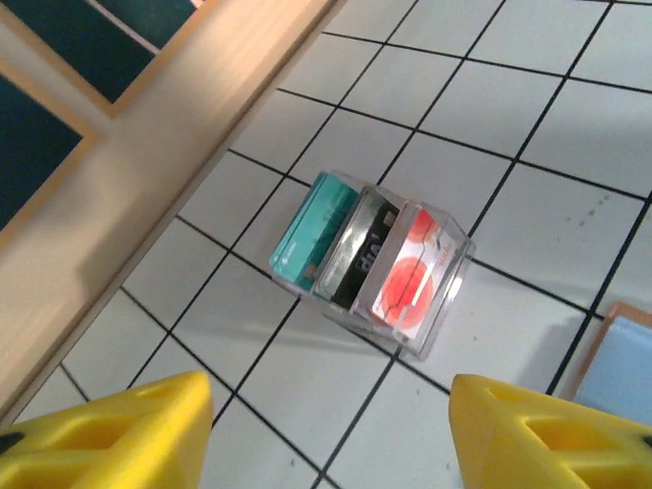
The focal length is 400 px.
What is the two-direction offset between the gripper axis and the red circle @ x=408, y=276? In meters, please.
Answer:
It's 0.058 meters right and 0.076 meters down.
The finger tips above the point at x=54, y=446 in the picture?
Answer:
Yes.
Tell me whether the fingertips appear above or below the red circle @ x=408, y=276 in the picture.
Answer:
In the picture, the fingertips are below the red circle @ x=408, y=276.
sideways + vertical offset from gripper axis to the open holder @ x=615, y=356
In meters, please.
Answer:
It's 0.185 meters right and 0.105 meters down.
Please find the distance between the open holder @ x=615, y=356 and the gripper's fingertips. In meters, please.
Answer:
Around 0.250 meters, I'd say.
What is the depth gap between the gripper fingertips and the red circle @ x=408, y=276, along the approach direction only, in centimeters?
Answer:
18.2 centimeters forward.
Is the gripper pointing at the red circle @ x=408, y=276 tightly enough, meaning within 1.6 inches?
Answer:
no
